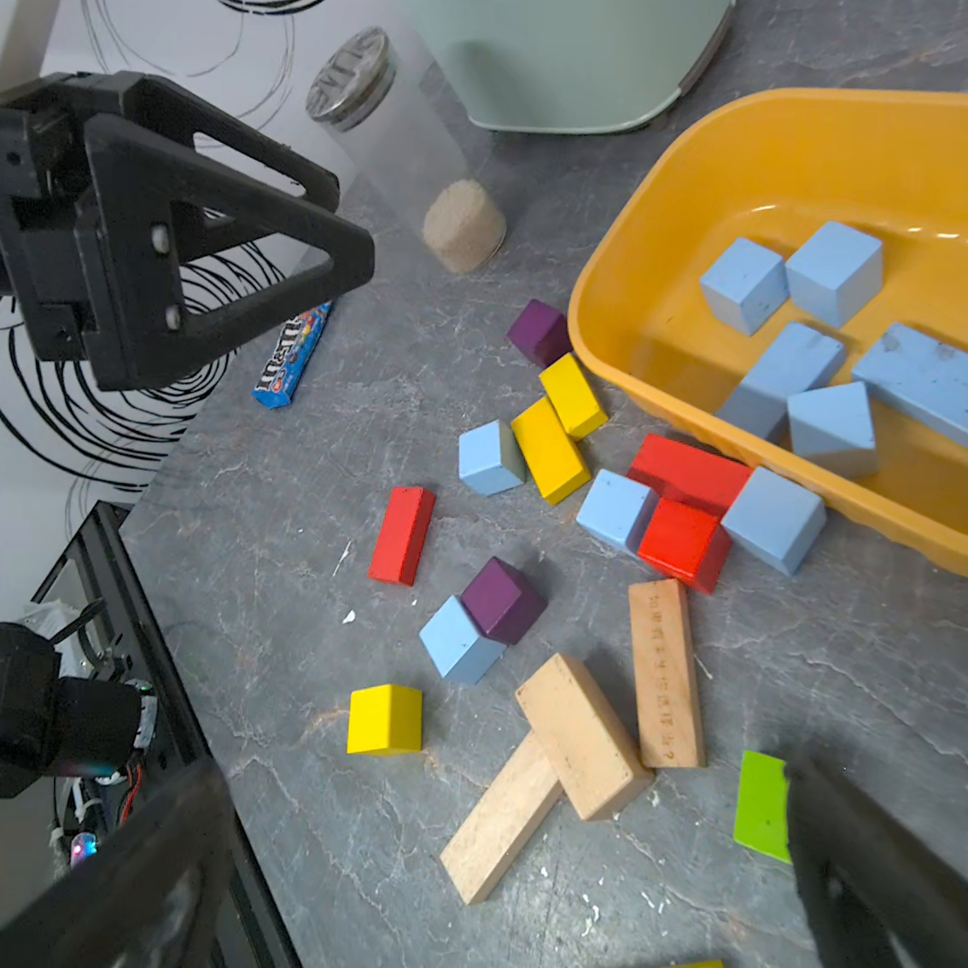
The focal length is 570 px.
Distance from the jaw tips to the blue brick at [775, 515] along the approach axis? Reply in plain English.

The forward distance from the fingertips along the gripper's pointing direction to the blue brick at [775, 515] is 147 mm.

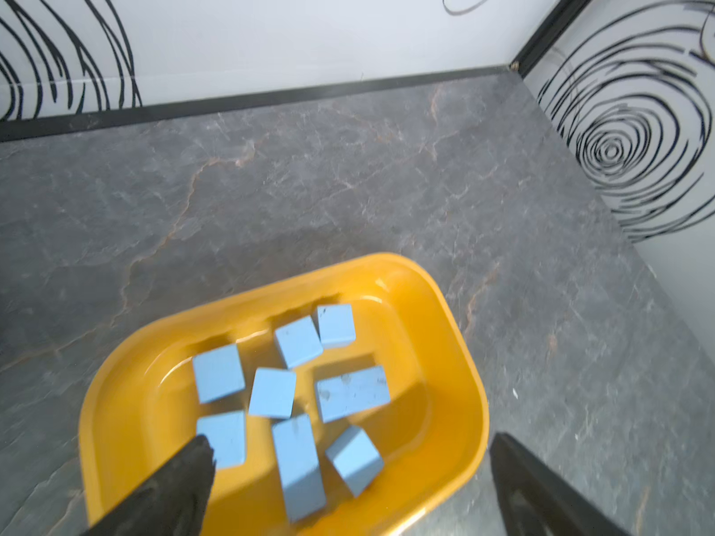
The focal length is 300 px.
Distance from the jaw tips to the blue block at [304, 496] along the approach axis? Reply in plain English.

The forward distance from the fingertips along the gripper's pointing direction to the blue block at [304, 496] is 61 mm.

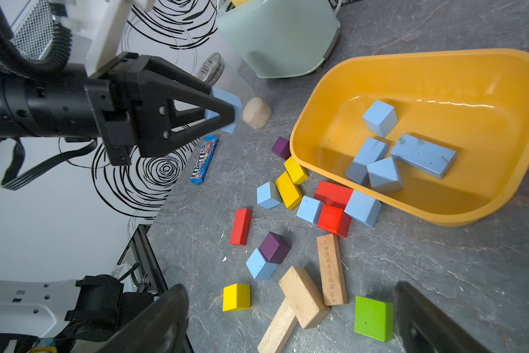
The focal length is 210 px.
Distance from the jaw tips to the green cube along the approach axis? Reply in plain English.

The forward distance from the fingertips along the gripper's pointing direction to the green cube is 66 mm.

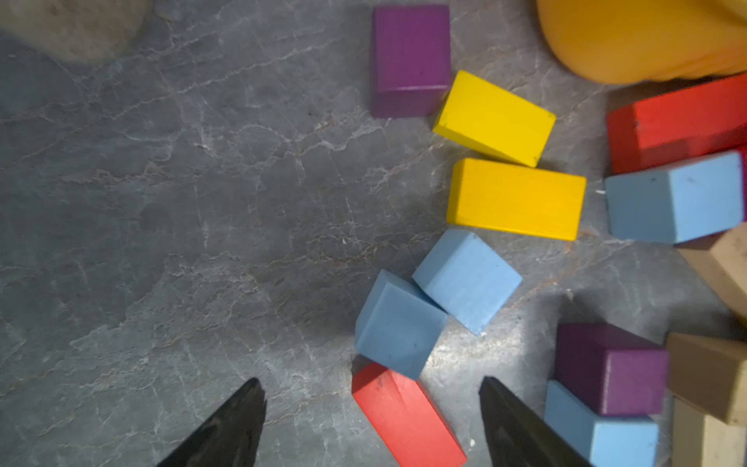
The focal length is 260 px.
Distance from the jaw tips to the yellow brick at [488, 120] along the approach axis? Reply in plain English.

The forward distance from the fingertips along the gripper's pointing direction to the yellow brick at [488, 120] is 65 mm.

